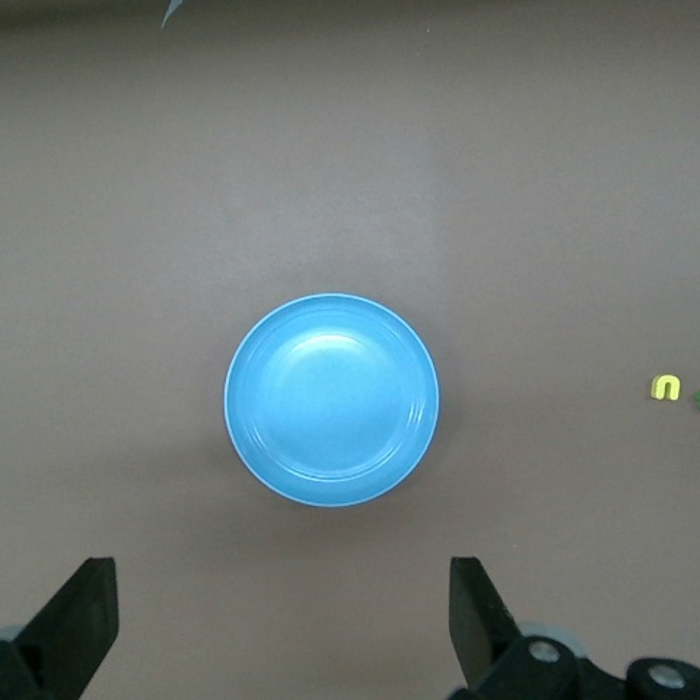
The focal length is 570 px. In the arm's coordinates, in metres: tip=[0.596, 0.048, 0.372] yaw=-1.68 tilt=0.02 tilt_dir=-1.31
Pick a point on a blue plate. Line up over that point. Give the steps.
Blue plate: pixel (331, 382)
Going straight down, the gripper lands at: (305, 389)
Gap right in the image ≈ 0.025 m
Gap up in the image ≈ 0.006 m
Image right, in the arm's axes = (cos(yaw), sin(yaw)) = (cos(-1.68), sin(-1.68)) = (-0.109, -0.994)
Image up, in the arm's axes = (-sin(yaw), cos(yaw)) = (0.994, -0.109)
Move = gap right * image right + gap up * image up = 0.025 * (-0.109, -0.994) + 0.006 * (0.994, -0.109) = (0.003, -0.026) m
Goal = tip + move = (0.596, 0.048) + (0.003, -0.026) = (0.599, 0.022) m
Distance to move = sqrt(0.003^2 + (-0.026)^2) = 0.026 m
Lined up already (within 0.02 m)? 0.026 >= 0.02, so no
